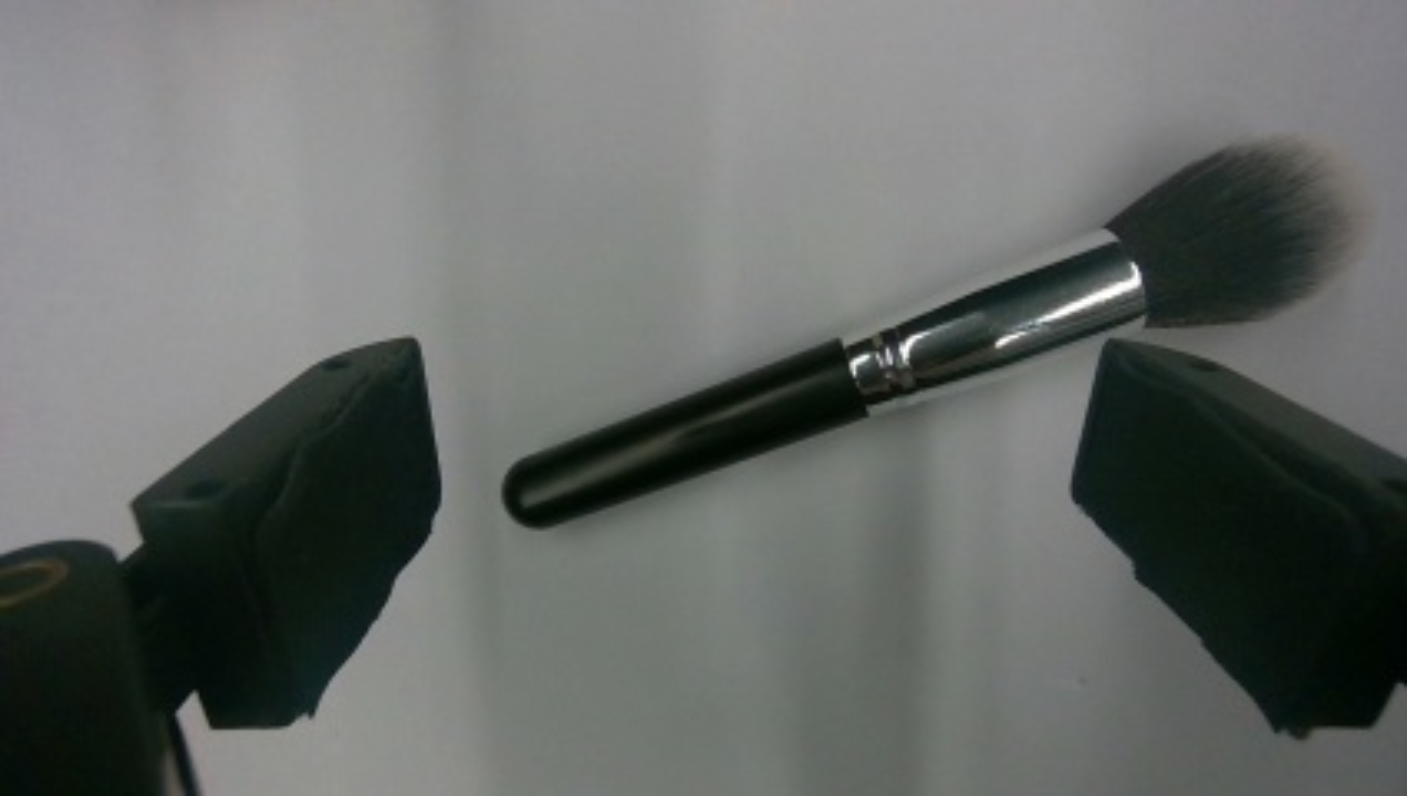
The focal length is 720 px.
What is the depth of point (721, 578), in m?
0.163
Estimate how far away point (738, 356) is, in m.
0.157
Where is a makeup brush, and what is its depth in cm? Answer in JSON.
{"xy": [1222, 247], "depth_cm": 12.0}
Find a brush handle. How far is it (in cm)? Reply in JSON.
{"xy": [794, 399], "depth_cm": 14.2}
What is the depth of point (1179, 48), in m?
0.135
